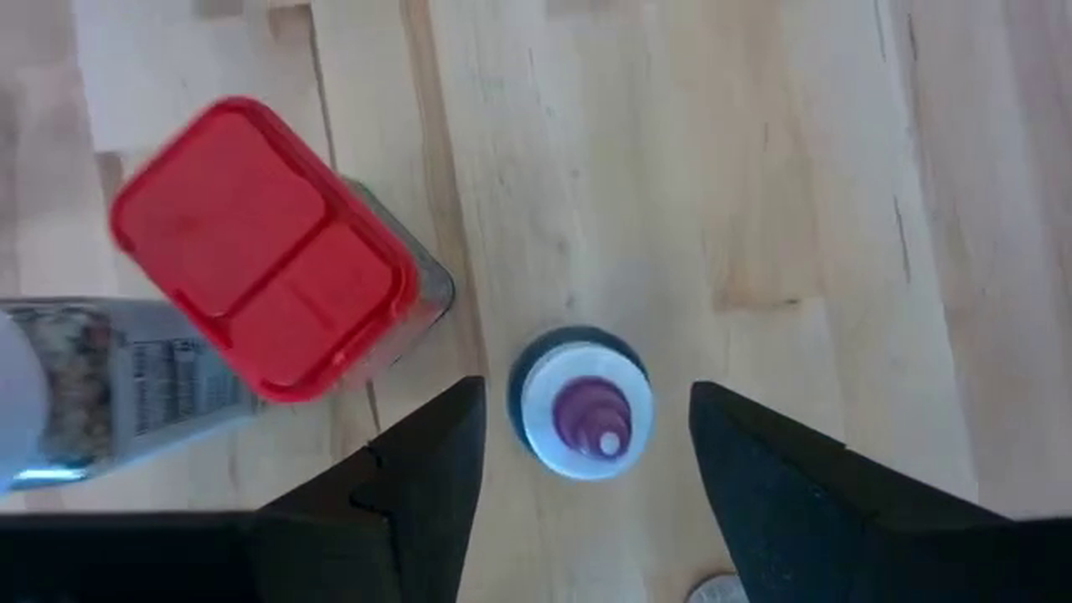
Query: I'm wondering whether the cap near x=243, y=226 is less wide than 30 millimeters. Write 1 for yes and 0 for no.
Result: 0
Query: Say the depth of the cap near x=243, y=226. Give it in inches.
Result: 4.8 inches
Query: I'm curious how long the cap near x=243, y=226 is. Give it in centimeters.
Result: 6.5 centimeters
